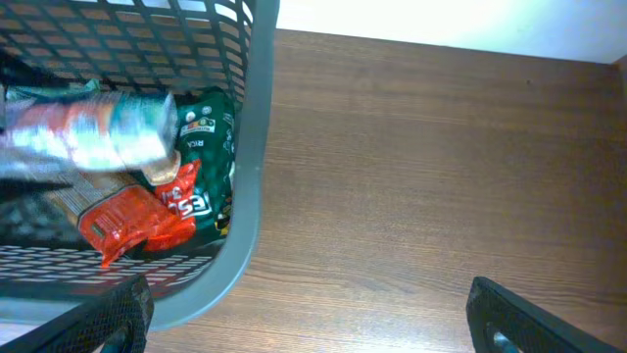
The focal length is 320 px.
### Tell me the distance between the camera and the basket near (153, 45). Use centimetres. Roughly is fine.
Depth: 37 cm.

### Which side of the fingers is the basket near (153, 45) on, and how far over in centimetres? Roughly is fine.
Probably 19 cm to the left.

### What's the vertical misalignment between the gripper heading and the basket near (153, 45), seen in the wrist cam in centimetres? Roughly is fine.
Move 6 cm up.

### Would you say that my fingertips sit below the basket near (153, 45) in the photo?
Yes.

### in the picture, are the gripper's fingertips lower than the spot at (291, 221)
Yes.

